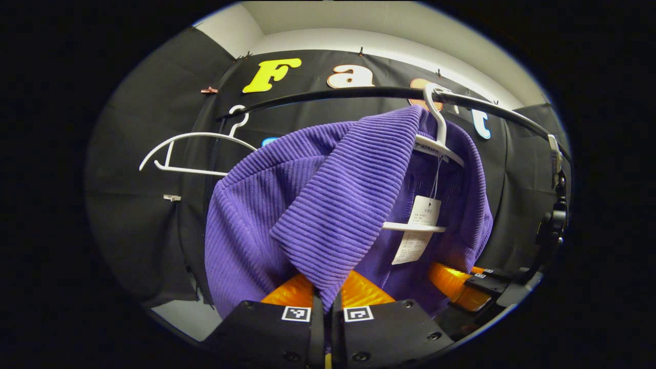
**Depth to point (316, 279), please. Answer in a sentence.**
The camera is 7.3 centimetres from point (316, 279).

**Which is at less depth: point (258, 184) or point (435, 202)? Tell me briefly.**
Looks like point (258, 184).

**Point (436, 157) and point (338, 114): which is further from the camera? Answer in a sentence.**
It would be point (338, 114).

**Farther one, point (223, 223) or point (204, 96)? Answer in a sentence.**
That's point (204, 96).

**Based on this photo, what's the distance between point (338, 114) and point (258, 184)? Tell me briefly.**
roughly 63.4 centimetres

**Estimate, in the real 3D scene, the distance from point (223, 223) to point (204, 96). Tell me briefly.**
Close to 113.2 centimetres.

